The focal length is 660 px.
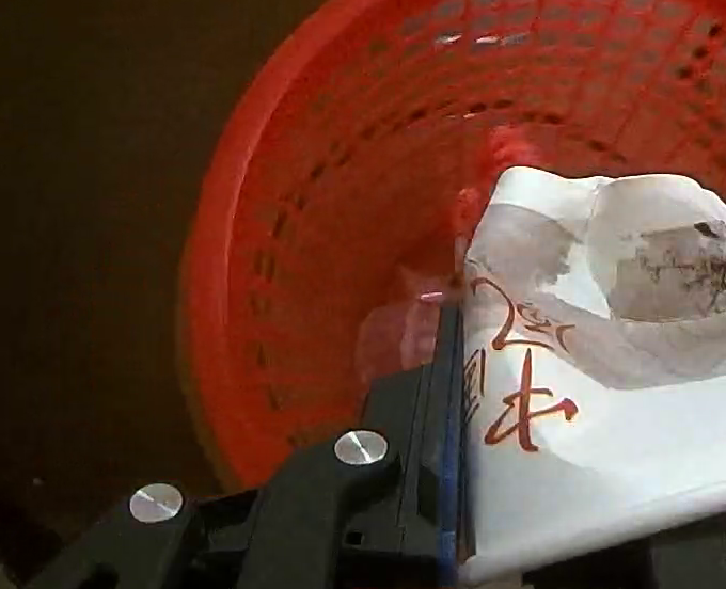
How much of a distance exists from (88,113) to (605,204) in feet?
2.636

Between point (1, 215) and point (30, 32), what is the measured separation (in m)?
0.276

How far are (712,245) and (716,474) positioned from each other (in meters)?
0.050

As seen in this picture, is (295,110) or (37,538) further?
(37,538)

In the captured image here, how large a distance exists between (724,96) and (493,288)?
0.474 ft

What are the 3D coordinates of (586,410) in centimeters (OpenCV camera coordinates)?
(2.8, 1.6, 8.2)

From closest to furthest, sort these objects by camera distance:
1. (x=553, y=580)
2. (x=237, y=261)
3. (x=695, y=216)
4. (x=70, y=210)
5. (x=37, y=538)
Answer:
(x=553, y=580) → (x=695, y=216) → (x=237, y=261) → (x=37, y=538) → (x=70, y=210)

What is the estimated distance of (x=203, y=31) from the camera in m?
0.799

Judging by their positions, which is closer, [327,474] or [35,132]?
[327,474]

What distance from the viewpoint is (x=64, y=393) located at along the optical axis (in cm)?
70.4

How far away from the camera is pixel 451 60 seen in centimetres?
19.0

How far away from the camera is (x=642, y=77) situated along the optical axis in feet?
0.650

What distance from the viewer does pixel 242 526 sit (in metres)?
0.081

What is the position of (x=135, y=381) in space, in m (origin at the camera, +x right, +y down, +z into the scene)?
(-0.255, 0.104, 0.703)

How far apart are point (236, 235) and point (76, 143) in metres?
0.723

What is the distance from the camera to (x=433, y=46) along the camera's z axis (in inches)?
7.26

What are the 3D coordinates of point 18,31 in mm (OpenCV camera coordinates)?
(-526, -346, 820)

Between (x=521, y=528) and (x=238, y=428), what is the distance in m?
0.084

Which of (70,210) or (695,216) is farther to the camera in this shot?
(70,210)

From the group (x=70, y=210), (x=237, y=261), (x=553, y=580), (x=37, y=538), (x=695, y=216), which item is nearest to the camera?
(x=553, y=580)

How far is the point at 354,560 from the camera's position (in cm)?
7.5

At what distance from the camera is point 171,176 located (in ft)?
2.468

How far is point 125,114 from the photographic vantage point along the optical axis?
77.6 cm
